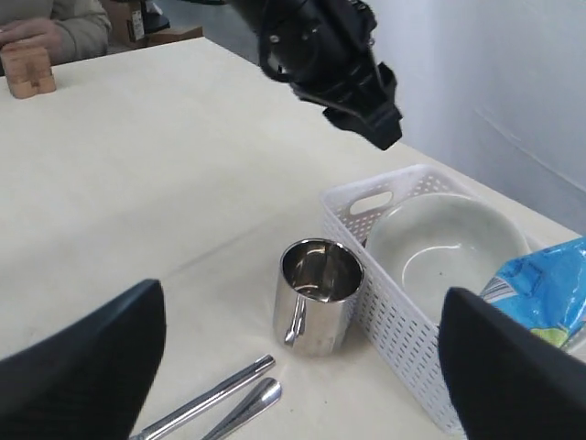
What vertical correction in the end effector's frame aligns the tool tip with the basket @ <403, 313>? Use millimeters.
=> Down by 120 mm
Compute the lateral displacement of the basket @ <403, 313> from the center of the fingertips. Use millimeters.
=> Right by 82 mm
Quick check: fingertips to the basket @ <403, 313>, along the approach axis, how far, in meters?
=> 0.182 m
